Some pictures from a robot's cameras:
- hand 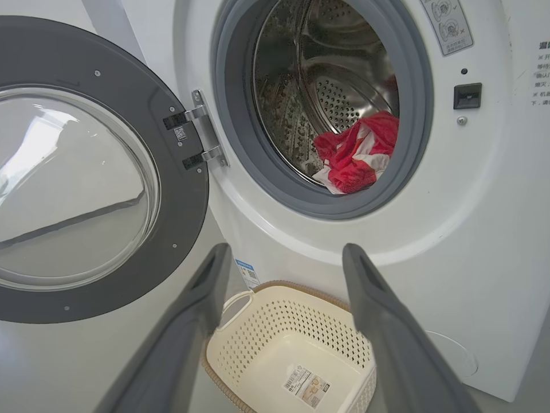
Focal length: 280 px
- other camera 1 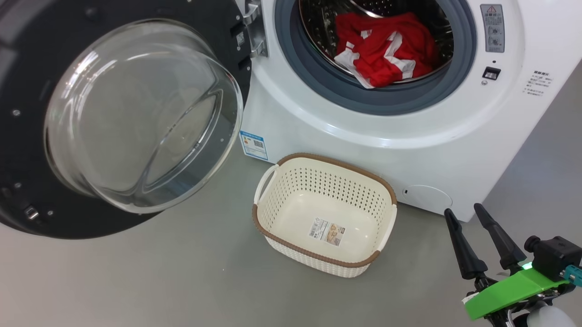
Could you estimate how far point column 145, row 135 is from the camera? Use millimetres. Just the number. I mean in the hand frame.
426
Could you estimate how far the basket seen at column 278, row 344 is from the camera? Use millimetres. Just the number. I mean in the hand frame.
589
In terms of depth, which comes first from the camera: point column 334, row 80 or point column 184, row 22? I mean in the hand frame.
point column 184, row 22
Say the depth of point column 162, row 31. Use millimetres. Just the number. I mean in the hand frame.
409
